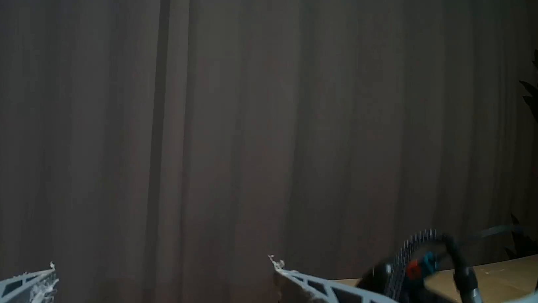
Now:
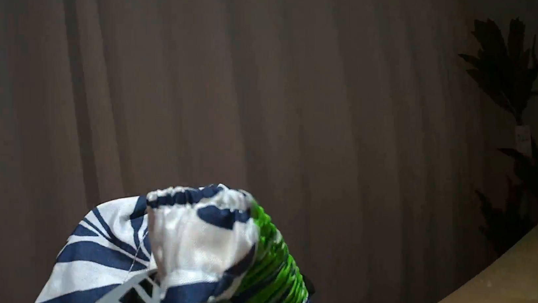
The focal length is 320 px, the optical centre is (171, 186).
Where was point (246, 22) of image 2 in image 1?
[319, 9]
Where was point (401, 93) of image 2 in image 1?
[455, 103]
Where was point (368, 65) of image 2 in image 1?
[428, 70]
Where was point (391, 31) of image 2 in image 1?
[456, 44]
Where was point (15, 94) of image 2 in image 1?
[109, 37]
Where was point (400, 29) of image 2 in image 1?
[465, 44]
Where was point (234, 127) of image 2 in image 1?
[290, 99]
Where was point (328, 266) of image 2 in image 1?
[352, 248]
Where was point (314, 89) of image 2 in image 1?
[373, 82]
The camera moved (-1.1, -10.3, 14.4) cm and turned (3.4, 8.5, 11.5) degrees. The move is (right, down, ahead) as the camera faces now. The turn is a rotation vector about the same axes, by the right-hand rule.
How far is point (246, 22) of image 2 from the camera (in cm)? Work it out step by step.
Match in image 1: (319, 9)
Lens distortion: too large to triangulate
Depth ≈ 100.6 cm
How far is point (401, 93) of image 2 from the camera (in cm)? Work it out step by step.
Match in image 1: (455, 103)
Lens distortion: too large to triangulate
Depth ≈ 116.2 cm
